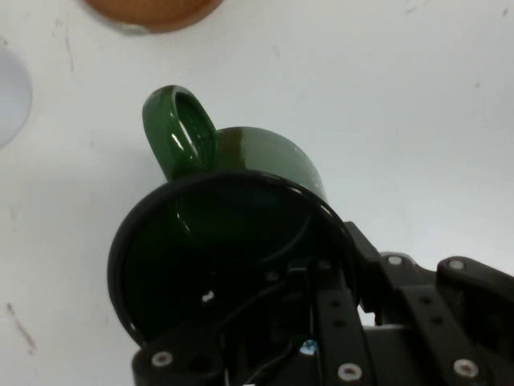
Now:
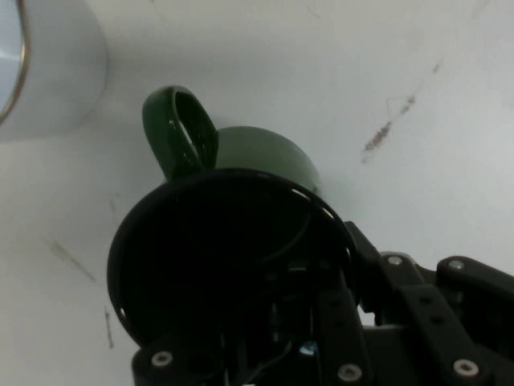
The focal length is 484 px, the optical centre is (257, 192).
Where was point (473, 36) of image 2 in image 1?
[293, 114]
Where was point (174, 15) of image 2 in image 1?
[86, 77]
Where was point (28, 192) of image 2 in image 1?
out of view
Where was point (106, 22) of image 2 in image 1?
[35, 77]
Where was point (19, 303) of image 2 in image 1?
out of view
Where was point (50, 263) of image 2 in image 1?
out of view
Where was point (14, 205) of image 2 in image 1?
out of view
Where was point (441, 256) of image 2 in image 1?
hidden
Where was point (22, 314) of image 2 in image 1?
out of view
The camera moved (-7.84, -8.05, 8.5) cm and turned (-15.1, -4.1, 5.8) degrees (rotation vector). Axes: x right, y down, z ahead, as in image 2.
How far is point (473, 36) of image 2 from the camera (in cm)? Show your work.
Same point in image 1: (293, 114)
Lens distortion: small
Corrected for the turn = (293, 114) rotated by (15.1, 4.1, -5.8) degrees = (317, -33)
Parallax in x = 317 − 473 = -156 px
Pixels from centre = 317 − 257 = 60 px
Depth = (focal length × move right − pixels from centre × move ahead) ÷ parallax = (484 × (-7.84) − 60 × 8.5) ÷ (-156) = (-3794.56 − 510) ÷ (-156) = -4304.56 ÷ (-156) = 27.6 cm
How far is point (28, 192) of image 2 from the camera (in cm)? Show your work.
Same point in image 1: out of view, so can't triangulate
Depth ≈ 32.8 cm
